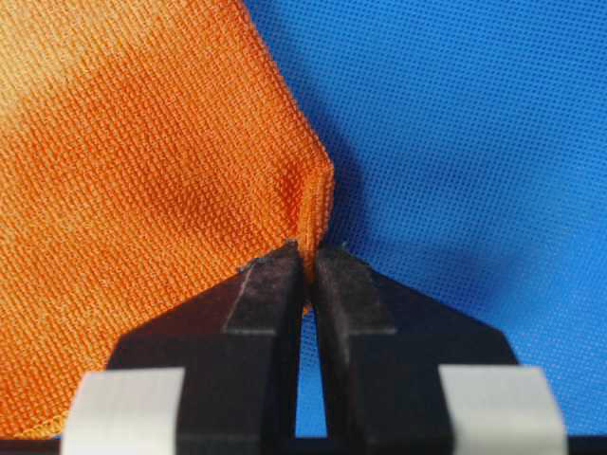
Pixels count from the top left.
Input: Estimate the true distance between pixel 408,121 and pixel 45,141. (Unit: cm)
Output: 10.0
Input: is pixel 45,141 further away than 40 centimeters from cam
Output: No
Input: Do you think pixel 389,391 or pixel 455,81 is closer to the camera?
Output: pixel 389,391
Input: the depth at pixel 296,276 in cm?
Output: 12.9
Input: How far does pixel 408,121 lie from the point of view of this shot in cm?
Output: 17.3
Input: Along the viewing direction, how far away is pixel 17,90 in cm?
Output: 16.8
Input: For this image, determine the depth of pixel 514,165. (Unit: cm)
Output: 17.2
